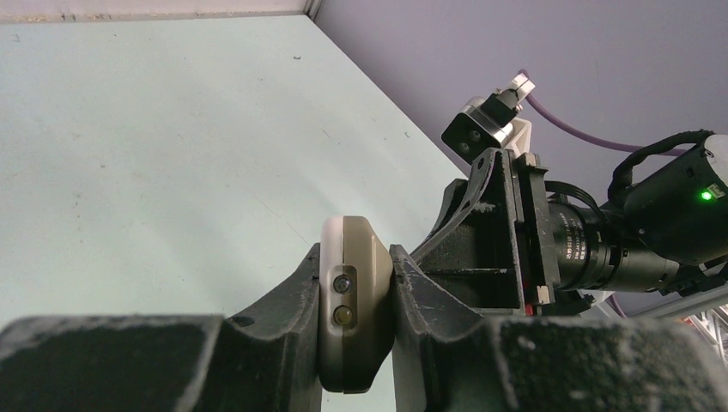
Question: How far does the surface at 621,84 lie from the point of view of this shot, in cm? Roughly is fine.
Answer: about 63 cm

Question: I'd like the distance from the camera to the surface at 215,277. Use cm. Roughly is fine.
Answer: about 42 cm

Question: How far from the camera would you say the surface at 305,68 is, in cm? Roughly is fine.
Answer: about 75 cm

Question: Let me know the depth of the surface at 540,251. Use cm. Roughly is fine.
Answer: about 20 cm

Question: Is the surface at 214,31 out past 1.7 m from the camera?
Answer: no

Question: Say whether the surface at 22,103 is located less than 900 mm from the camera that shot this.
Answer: yes

